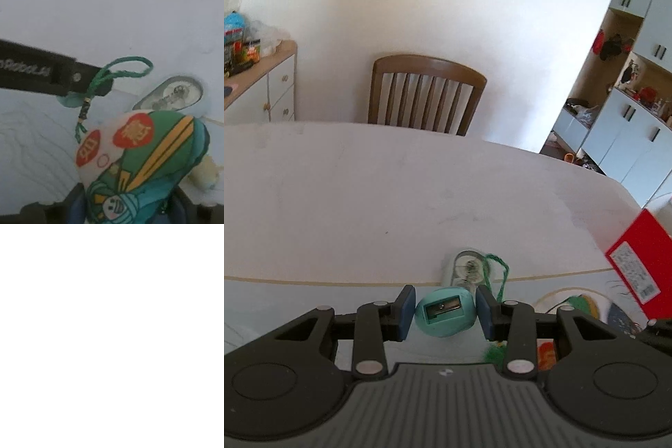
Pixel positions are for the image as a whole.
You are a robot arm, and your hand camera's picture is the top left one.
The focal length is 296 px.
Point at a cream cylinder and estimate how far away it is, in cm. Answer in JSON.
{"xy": [205, 173], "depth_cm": 20.9}
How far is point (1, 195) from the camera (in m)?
0.24
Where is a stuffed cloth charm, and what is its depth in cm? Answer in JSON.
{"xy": [140, 161], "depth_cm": 12.6}
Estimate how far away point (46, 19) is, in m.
0.40
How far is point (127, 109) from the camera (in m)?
0.28
